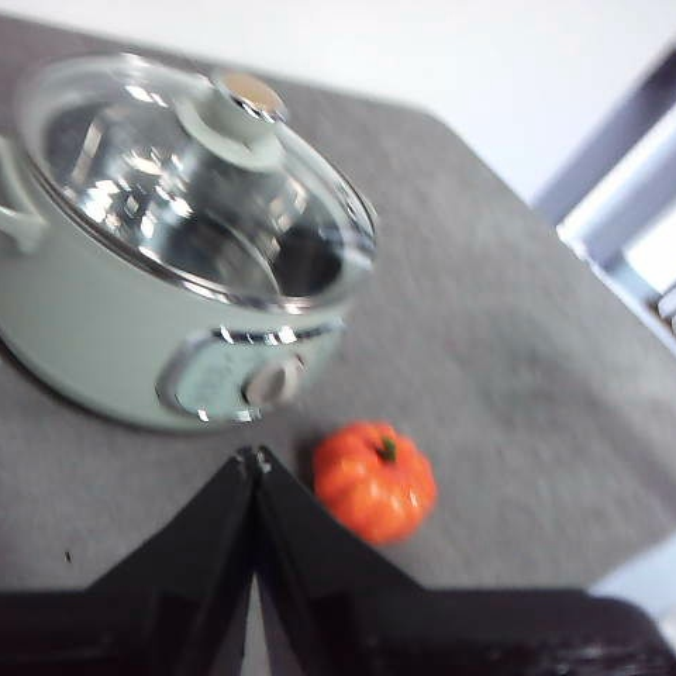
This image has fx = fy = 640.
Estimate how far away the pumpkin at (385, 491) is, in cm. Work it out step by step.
True size: about 8.1 cm
Endpoints: (329, 435), (419, 525)
Size in the image = sqrt((419 - 329)^2 + (525 - 435)^2) = 127 px
Distance = focal length * true size / size in the image = 640 * 8.1 / 127 = 40.8 cm
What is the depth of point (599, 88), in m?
1.421
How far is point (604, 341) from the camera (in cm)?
82.6
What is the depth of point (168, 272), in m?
0.316
